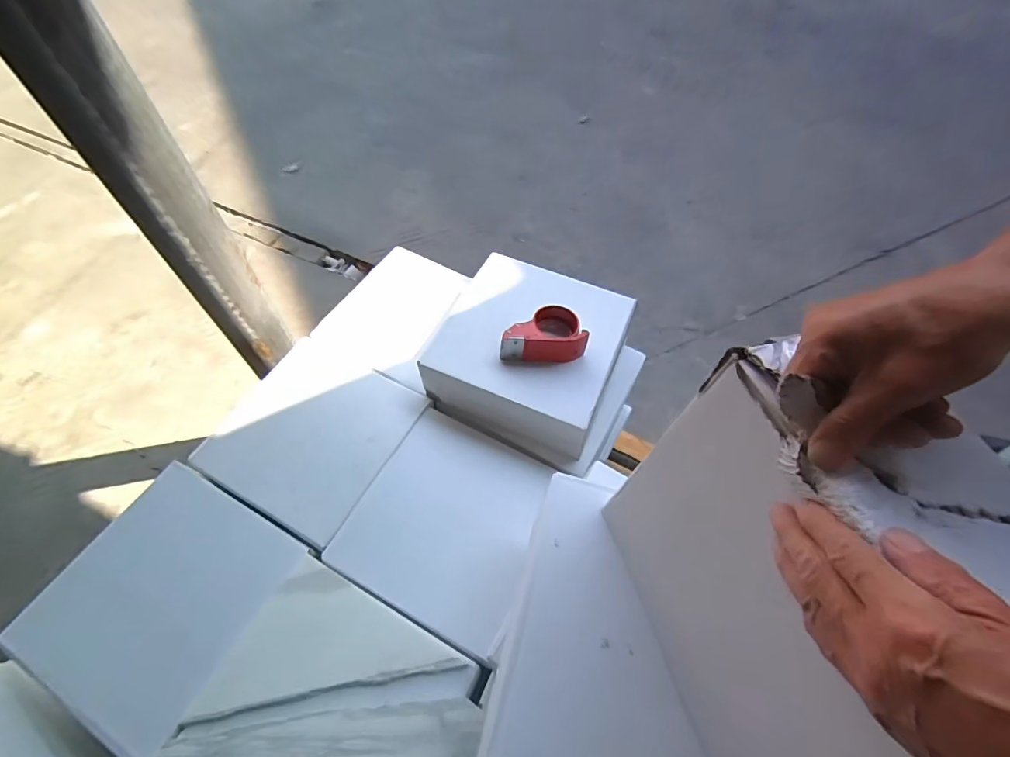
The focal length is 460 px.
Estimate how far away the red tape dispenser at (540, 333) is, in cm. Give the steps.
Endpoints: (502, 334), (589, 334)
Physical size ≈ 15.0 cm
Apparent size = 589 - 502 = 87 px
Distance = focal length × physical size / apparent size = 460 × 15.0 / 87 = 79.3 cm
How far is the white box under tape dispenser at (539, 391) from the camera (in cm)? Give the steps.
Endpoints: (437, 327), (604, 390)
Physical size ≈ 33.7 cm
Apparent size = √((604 - 437)² + (390 - 327)²) = 178 px
Distance = focal length × physical size / apparent size = 460 × 33.7 / 178 = 87.1 cm
